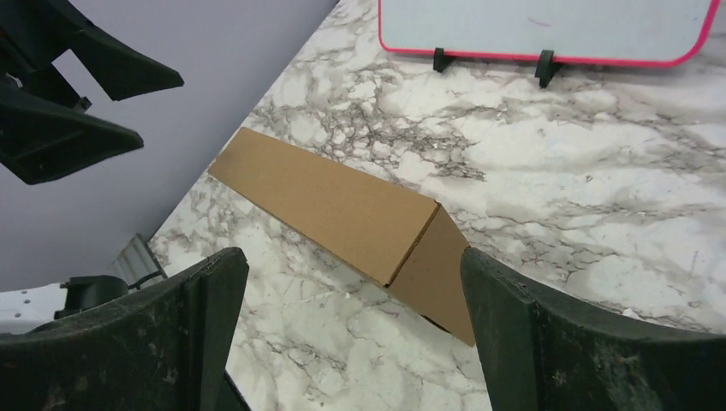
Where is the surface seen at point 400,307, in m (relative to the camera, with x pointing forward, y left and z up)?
(0.404, -0.038, -0.109)

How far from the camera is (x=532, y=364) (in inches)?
3.35

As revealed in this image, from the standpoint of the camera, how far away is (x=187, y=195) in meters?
0.752

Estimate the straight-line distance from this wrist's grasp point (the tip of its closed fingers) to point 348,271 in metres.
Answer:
0.318

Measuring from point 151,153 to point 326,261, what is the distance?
0.487m

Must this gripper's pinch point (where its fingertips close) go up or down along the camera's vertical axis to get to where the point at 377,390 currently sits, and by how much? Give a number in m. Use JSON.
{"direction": "down", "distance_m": 0.165}

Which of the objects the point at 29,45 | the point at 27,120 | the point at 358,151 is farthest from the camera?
the point at 358,151

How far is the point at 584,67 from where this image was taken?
1.415ft

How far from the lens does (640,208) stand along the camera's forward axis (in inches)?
13.08

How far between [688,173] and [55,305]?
0.702 meters

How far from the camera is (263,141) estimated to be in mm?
343

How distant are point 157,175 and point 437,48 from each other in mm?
602

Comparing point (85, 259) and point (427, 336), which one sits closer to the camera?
point (427, 336)

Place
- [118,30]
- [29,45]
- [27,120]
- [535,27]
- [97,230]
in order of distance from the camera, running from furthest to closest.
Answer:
[97,230] > [118,30] > [535,27] > [29,45] > [27,120]

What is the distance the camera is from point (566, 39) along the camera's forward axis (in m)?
0.409

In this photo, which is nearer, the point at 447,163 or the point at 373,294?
the point at 373,294

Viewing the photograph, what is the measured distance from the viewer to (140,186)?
0.746 m

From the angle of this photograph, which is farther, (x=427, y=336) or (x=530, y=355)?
(x=427, y=336)

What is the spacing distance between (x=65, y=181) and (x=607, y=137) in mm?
839

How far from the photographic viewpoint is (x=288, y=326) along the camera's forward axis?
467 millimetres

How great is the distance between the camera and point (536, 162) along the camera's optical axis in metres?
0.405

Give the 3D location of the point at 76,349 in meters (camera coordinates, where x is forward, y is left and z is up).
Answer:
(0.062, 0.049, -0.024)

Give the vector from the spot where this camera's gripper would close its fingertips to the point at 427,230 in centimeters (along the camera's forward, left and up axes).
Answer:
(7.3, -4.2, 0.5)

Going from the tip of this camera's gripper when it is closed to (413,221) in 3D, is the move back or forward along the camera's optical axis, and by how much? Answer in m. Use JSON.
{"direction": "forward", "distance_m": 0.076}

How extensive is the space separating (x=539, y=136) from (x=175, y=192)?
0.716m

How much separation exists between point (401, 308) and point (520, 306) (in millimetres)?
323

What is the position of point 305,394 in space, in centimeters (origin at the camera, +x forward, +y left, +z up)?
(41.1, 6.7, -20.7)
